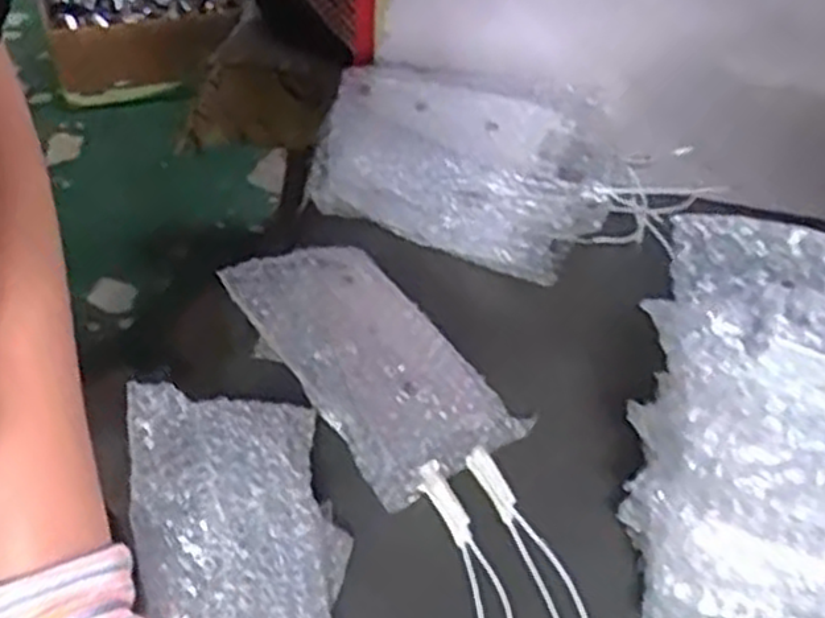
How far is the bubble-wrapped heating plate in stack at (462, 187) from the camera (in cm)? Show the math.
Opposite edges: (325, 119), (609, 214)
Physical size: about 19.6 cm
Size in pixels = sqrt((609 - 325)^2 + (214 - 119)^2) = 299 px
Focal length: about 920 px
Depth = focal length * physical size / size in pixels = 920 * 19.6 / 299 = 60.3 cm
